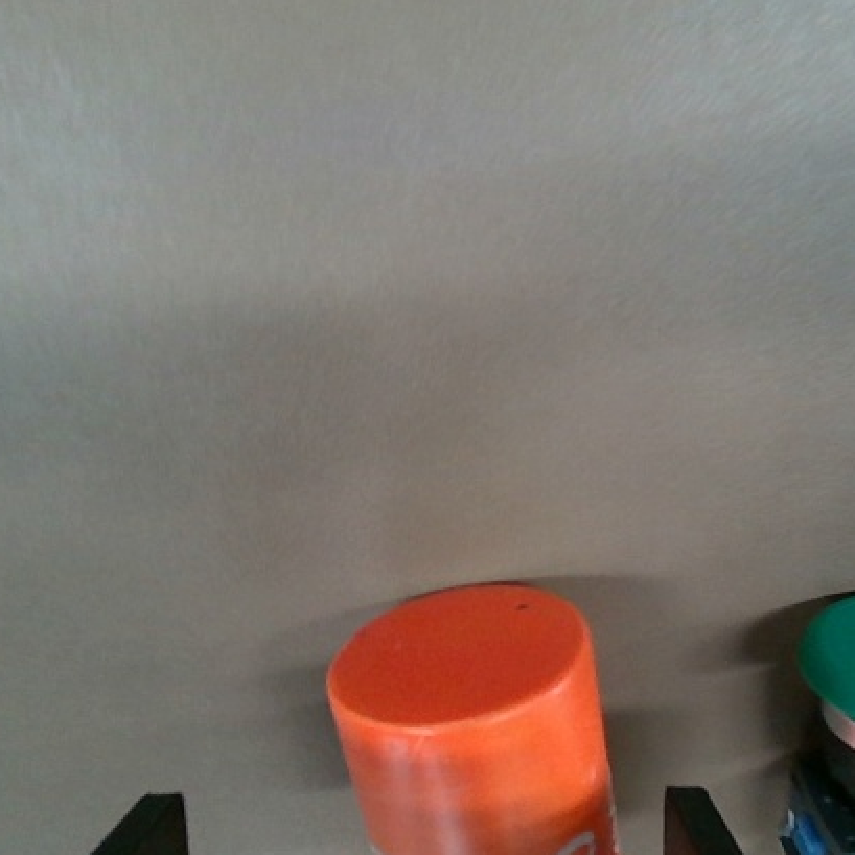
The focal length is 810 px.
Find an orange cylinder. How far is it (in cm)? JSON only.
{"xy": [463, 692], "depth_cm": 13.0}
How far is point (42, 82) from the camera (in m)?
0.125
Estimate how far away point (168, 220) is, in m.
0.133
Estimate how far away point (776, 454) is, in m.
0.149
